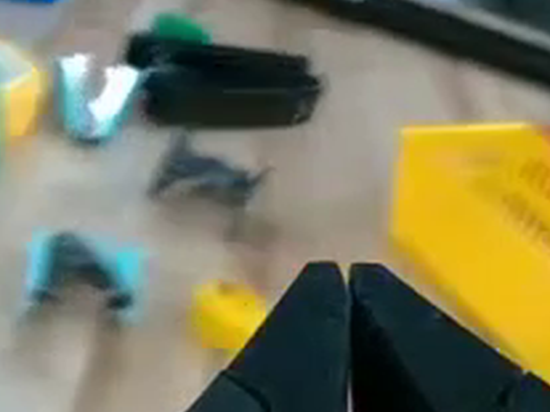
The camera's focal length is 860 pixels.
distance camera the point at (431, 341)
Its depth is about 8.3 centimeters.
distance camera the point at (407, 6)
Its depth is about 76.0 centimeters.
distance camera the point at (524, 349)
Its depth is about 39.0 centimeters.
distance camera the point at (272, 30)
Its depth is about 64.9 centimeters.
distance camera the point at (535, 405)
Its depth is about 7.0 centimeters.
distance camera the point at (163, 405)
Its depth is about 30.3 centimeters.
